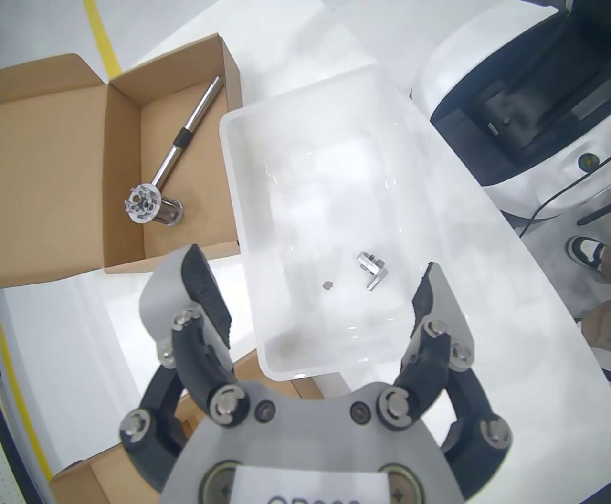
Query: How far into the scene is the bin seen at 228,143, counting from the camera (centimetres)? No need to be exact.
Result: About 29 cm from the camera.
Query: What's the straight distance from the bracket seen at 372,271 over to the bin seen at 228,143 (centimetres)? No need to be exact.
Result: roughly 25 cm
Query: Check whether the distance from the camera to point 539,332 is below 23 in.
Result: Yes
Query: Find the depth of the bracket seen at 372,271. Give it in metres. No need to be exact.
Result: 0.29 m.
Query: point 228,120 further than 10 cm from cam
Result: Yes
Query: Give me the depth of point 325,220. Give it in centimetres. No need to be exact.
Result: Approximately 32 cm.
